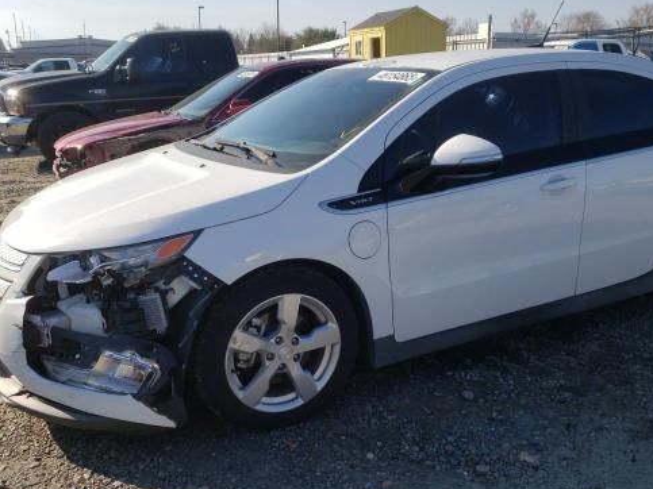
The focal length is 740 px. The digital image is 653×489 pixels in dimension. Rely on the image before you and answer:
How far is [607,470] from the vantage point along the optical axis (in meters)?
2.99

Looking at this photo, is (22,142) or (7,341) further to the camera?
(22,142)

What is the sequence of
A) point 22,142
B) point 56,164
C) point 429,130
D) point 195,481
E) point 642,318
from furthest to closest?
1. point 22,142
2. point 56,164
3. point 642,318
4. point 429,130
5. point 195,481

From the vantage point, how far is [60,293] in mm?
3151

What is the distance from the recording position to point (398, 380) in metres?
3.89

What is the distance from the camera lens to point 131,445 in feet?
10.9

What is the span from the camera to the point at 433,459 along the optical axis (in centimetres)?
313

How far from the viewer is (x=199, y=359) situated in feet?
10.3

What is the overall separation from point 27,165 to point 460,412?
10640mm

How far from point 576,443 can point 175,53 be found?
9823mm

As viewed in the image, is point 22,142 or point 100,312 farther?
point 22,142

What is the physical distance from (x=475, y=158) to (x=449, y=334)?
0.90 meters

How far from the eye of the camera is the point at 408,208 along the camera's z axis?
3459 mm

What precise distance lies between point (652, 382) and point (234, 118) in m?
2.88

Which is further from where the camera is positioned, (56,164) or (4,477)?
(56,164)

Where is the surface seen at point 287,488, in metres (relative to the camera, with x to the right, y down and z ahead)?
(-0.16, 0.98, 2.98)

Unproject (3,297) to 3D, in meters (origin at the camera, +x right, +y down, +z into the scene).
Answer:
(-1.37, 0.23, 3.21)

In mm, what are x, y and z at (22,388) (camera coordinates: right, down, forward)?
(-1290, 613, 3208)

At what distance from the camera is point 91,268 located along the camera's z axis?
10.1 feet

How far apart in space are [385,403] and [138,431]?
3.94ft

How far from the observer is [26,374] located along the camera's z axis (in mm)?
3137

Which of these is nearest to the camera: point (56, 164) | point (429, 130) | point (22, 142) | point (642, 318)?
point (429, 130)

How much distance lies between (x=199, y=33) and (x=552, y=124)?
898 centimetres
